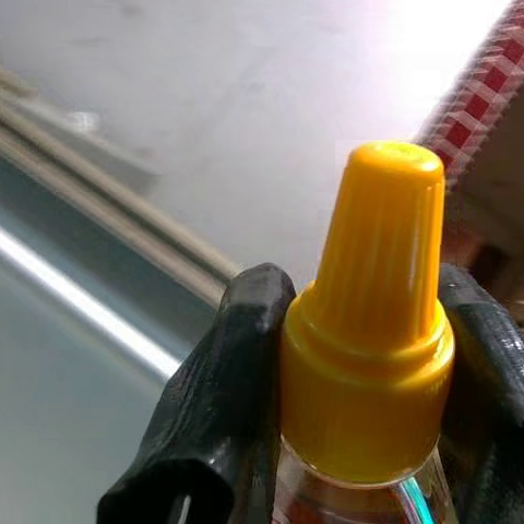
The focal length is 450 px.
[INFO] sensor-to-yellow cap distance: 6.3 centimetres
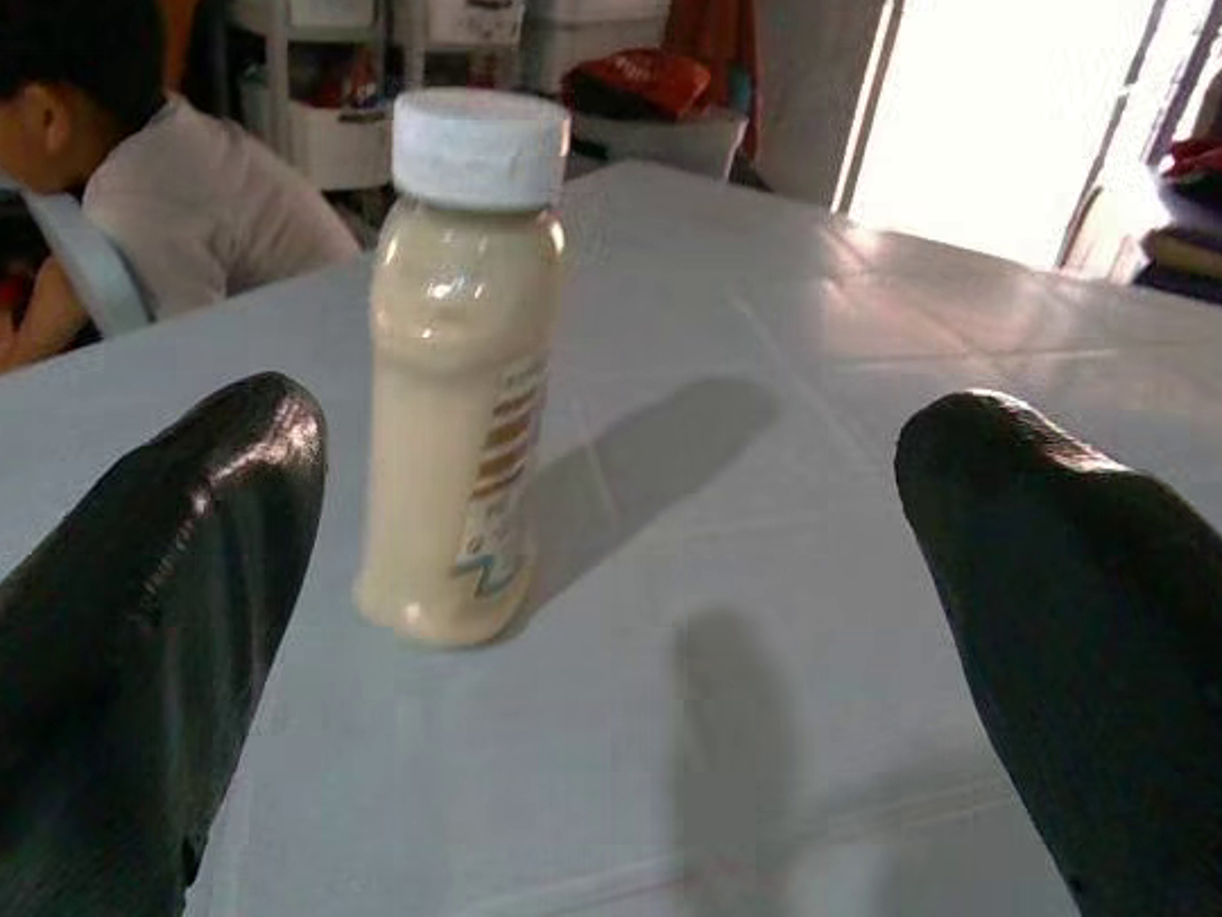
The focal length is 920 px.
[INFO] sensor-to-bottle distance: 19.7 centimetres
